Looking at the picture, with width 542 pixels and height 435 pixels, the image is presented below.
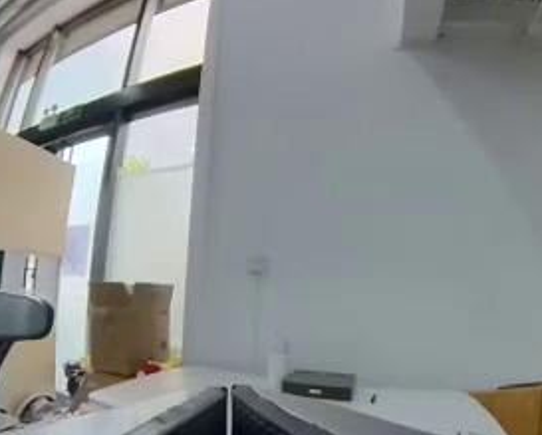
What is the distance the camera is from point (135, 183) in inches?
83.42

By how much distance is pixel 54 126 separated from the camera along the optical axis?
2557 millimetres

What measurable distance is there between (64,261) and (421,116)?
2.73 meters

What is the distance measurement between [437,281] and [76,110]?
3189 millimetres

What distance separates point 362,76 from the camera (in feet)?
4.87

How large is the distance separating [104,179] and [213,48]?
1.31 meters

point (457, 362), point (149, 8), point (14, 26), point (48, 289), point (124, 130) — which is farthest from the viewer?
point (14, 26)

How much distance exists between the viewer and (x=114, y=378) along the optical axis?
1.10 metres

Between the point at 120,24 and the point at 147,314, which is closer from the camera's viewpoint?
the point at 147,314

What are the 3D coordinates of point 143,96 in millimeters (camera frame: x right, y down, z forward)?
(-1017, -1018, 2248)

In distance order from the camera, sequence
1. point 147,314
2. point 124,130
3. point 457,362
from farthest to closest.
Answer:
point 124,130 → point 147,314 → point 457,362

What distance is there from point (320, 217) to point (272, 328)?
545mm

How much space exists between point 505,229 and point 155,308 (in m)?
1.64

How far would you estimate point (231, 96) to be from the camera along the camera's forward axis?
1672 mm

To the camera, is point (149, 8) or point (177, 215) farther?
point (149, 8)

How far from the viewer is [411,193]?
128.3cm

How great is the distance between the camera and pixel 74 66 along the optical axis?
9.706 feet

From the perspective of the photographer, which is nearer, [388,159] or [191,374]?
[191,374]

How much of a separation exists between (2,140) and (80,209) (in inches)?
39.86

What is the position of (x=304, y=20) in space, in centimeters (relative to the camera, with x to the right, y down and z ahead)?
(22.9, -119.0, 167.6)

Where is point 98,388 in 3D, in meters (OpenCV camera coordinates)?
(-0.740, 0.746, 1.045)

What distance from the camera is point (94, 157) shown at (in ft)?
7.78

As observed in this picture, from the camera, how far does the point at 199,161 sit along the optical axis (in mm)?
1610
